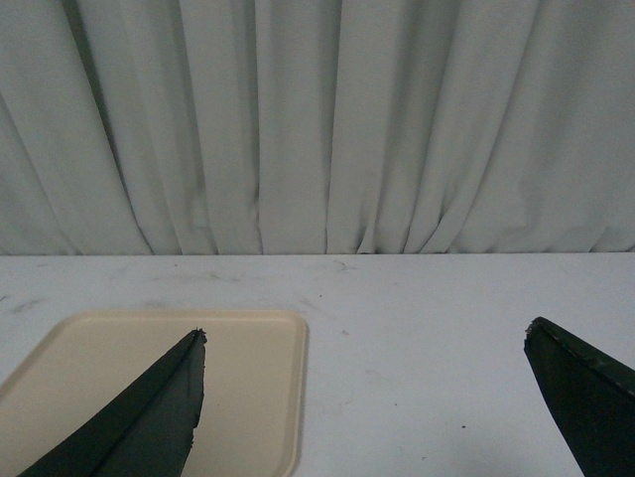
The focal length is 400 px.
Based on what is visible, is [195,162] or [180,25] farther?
[195,162]

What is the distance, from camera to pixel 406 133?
0.51 metres

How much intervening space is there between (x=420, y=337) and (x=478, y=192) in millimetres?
223

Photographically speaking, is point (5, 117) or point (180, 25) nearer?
point (180, 25)

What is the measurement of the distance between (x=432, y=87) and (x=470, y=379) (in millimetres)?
338

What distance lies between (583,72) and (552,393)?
19.74 inches

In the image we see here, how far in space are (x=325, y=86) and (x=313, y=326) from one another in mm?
288

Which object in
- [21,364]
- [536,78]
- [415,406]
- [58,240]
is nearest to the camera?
[415,406]

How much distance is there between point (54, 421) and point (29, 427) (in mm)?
21

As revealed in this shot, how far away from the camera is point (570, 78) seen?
46.1 cm

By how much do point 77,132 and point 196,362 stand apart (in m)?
0.52

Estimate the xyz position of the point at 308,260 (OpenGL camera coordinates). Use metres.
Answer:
(-0.016, -0.027, -0.613)

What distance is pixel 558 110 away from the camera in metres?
0.48

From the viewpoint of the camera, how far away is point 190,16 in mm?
408

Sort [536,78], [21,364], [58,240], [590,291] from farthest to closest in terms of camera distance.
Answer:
[58,240] → [590,291] → [536,78] → [21,364]

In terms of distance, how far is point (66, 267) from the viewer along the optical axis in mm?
610

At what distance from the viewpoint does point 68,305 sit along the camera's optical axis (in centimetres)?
53.1

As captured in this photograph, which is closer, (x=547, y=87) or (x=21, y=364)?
(x=21, y=364)

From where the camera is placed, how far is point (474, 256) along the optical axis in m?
0.62

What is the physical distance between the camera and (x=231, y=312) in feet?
1.64

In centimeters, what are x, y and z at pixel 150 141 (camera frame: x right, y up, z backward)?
(-21.9, 13.3, -51.2)

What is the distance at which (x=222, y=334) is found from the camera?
474mm

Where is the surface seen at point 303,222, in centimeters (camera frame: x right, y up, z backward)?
(-2.2, 3.1, -58.2)
